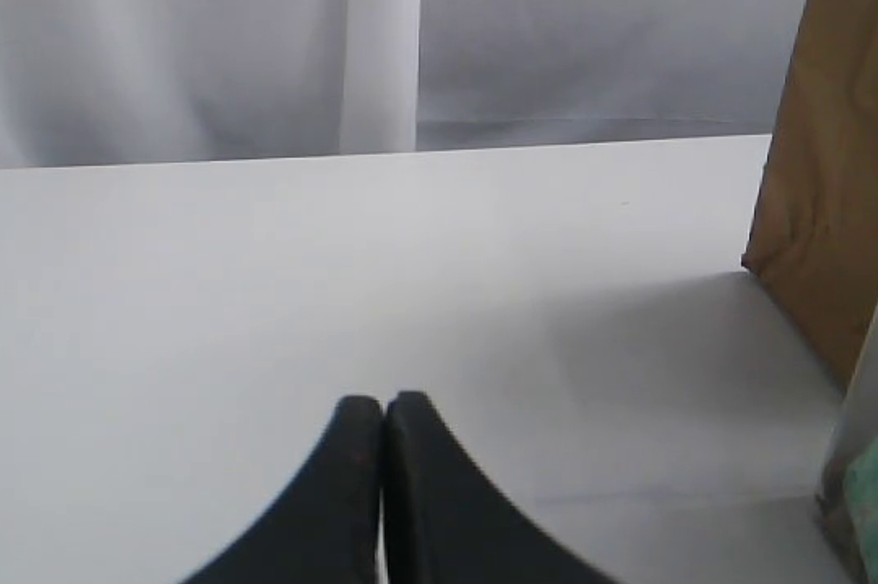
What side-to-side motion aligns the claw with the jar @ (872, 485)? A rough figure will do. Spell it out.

Right seventeen centimetres

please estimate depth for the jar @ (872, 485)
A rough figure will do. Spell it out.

Twenty-eight centimetres

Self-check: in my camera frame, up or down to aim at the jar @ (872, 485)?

Down

